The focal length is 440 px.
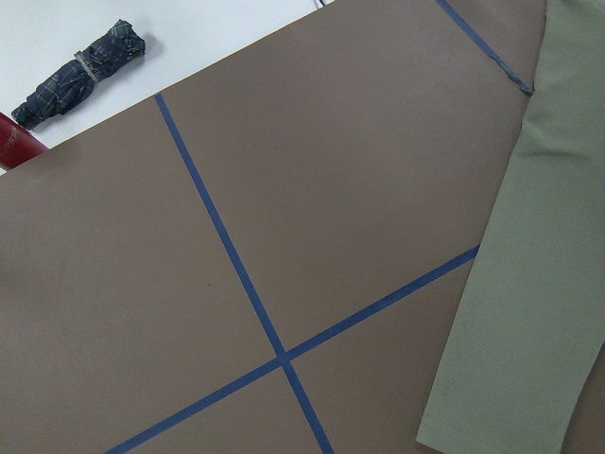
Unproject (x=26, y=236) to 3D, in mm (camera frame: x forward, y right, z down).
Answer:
(561, -353, 9)

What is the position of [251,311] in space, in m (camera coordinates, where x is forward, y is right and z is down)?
(0.486, -0.056, 0.091)

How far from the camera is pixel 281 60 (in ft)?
1.970

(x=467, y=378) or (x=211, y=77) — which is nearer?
(x=467, y=378)

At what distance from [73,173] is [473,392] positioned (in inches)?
21.59

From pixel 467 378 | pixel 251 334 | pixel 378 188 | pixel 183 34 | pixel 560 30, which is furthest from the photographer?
pixel 183 34

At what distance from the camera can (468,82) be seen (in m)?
0.546

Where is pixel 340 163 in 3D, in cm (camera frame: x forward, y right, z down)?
(53.4, 4.6, -8.1)

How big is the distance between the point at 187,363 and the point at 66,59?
0.624 metres

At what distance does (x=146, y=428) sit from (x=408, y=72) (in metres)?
0.519

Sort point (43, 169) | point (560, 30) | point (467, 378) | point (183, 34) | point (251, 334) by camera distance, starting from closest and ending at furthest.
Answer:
1. point (467, 378)
2. point (251, 334)
3. point (560, 30)
4. point (43, 169)
5. point (183, 34)

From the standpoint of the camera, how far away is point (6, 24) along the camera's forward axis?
84.1 cm

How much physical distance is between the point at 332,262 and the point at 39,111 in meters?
0.575

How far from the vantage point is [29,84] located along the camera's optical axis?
77.7cm

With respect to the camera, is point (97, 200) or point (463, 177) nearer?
point (463, 177)

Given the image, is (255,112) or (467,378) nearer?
(467,378)

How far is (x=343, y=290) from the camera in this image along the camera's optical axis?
48.0cm

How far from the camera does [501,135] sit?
516mm

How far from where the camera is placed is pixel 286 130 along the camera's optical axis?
56.1 centimetres

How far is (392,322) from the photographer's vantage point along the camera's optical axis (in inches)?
18.16

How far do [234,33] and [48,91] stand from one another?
324mm

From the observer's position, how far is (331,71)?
1.909 feet

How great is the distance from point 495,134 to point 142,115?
1.498 feet
